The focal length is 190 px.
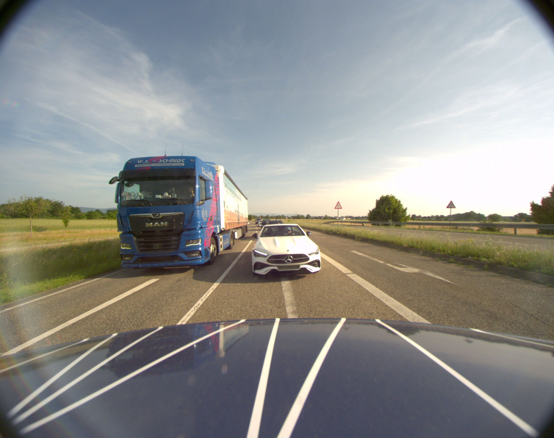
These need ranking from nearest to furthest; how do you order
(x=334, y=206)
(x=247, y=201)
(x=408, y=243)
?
1. (x=408, y=243)
2. (x=334, y=206)
3. (x=247, y=201)

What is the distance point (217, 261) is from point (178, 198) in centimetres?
300

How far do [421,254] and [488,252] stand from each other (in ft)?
6.20

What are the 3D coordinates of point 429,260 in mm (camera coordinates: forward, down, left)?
(6948, 1387, -5412)

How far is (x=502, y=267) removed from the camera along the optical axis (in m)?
5.08

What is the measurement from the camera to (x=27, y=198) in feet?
63.3

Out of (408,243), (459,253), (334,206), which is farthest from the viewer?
(334,206)

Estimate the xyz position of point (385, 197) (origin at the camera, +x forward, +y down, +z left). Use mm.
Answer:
(32760, -3954, -18018)

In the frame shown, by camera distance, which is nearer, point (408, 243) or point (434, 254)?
point (434, 254)

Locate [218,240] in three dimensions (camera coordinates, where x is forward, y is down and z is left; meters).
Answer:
(7.87, 0.79, 2.40)

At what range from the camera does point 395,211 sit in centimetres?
3199

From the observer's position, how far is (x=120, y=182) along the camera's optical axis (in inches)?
221

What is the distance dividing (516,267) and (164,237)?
9353 millimetres

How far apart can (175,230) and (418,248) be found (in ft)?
30.1

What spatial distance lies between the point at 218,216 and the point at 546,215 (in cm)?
2851

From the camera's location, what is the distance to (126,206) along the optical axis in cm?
553

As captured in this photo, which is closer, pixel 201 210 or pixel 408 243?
pixel 201 210

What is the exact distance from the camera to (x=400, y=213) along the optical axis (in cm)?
3183

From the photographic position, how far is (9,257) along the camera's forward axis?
9.27 m

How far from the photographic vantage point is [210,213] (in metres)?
7.04

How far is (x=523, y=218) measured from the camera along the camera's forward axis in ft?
62.1

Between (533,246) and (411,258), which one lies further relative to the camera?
(533,246)

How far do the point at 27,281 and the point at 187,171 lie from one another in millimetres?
5969
